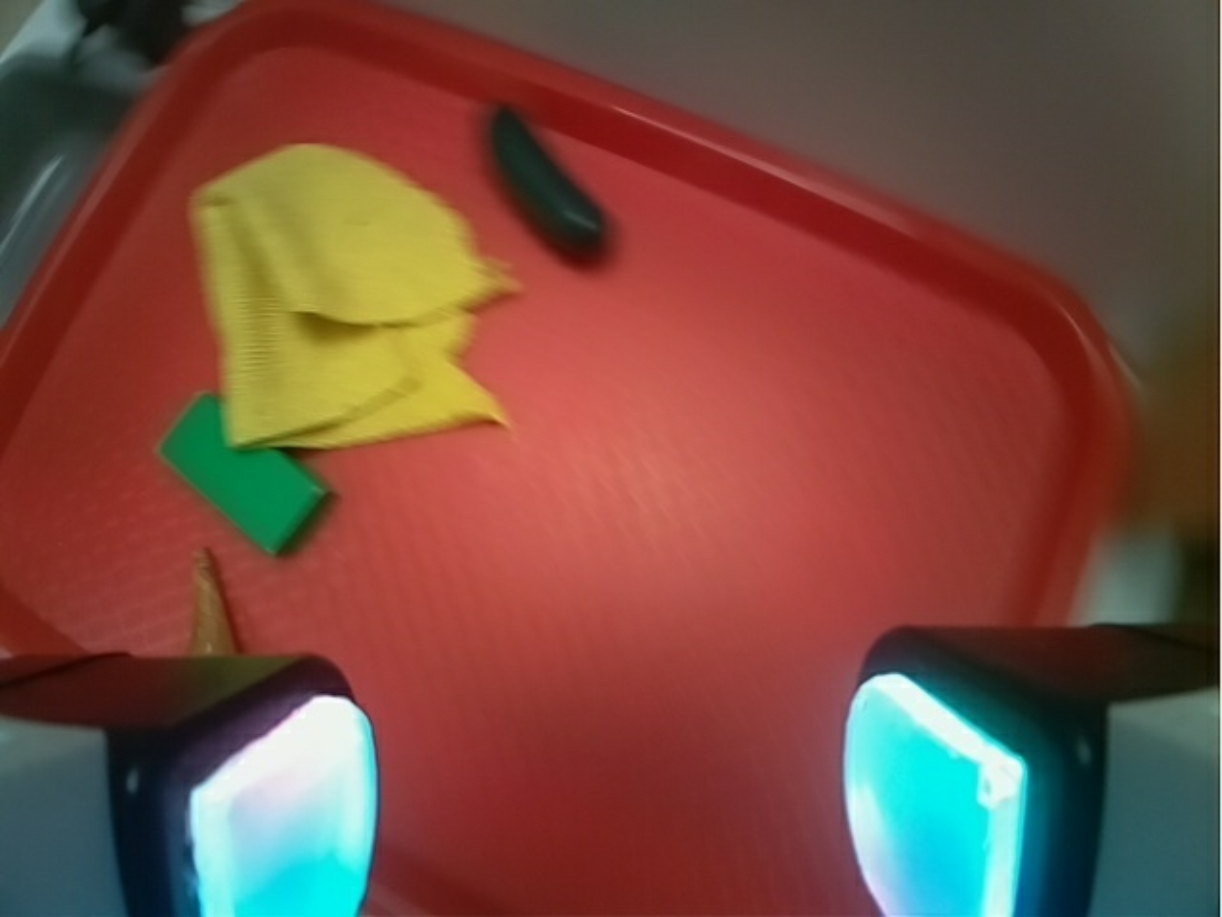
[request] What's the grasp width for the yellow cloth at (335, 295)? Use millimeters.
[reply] 111mm
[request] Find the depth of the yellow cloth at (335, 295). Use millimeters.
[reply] 232mm
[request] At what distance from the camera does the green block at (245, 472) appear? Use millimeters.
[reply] 223mm
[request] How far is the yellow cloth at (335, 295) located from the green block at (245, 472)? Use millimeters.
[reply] 73mm
